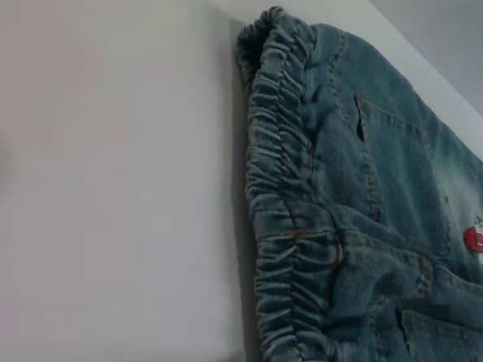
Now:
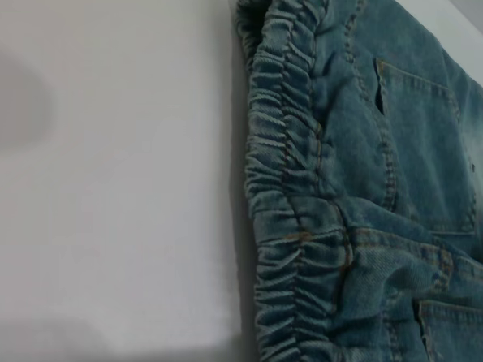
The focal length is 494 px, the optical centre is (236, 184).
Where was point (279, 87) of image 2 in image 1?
[275, 107]
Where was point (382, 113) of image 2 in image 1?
[363, 141]
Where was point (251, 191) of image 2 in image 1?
[251, 193]
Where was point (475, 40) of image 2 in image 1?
[443, 88]
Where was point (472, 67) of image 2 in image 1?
[441, 111]
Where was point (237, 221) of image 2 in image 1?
[237, 223]
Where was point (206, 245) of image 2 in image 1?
[211, 240]
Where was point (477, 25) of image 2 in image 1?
[445, 74]
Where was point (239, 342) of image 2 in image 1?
[240, 330]
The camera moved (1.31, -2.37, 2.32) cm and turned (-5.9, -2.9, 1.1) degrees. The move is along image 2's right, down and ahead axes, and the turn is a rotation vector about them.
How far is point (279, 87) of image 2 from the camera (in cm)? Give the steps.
In image 1: (275, 107)
Lens distortion: small
With the camera's turn undone = (275, 107) rotated by (5.9, 2.9, -1.1) degrees = (299, 52)
Shift in y = 52 - 87 = -35 px
Pixels from centre = 52 - 184 = -132 px
Depth = (focal length · move down - pixels from centre · move ahead) / shift = (494 · (-2.37) - (-132) · 2.32) / (-35) = (-1170.78 - (-306.24)) / (-35) = -864.54 / (-35) = 24.7 cm
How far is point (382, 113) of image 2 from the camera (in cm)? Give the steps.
In image 1: (363, 141)
Lens distortion: small
With the camera's turn undone = (363, 141) rotated by (5.9, 2.9, -1.1) degrees = (391, 85)
Shift in y = 85 - 113 = -28 px
Pixels from centre = 85 - 184 = -99 px
Depth = (focal length · move down - pixels from centre · move ahead) / shift = (494 · (-2.37) - (-99) · 2.32) / (-28) = (-1170.78 - (-229.68)) / (-28) = -941.1 / (-28) = 33.6 cm
